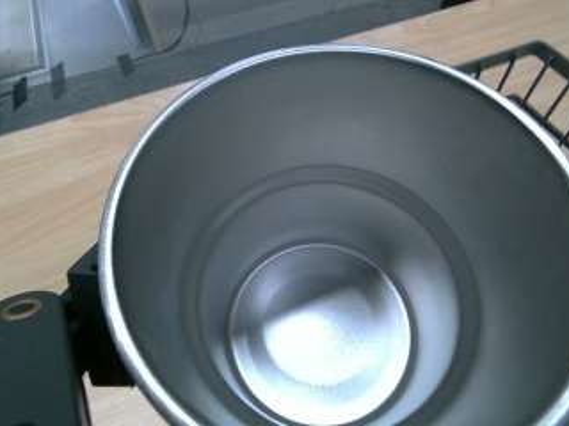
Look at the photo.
Question: From where the camera stands, is the point at <143, 73> or the point at <308, 123> closer?
Answer: point at <308, 123>

Question: Now determine: the point at <66, 196> or the point at <349, 332>, which is farther from the camera?
Answer: point at <66, 196>

Question: Q: distance between the point at <107, 160> and the point at <66, 196>? Report lengths in millimetres.
Answer: 46

Question: am i right that the point at <107, 160> is further from camera than the point at <287, 268>
Return a boolean.
Answer: True

Question: Estimate the camera's range to the point at <86, 231>. Report lengths in millimetres.
Answer: 300

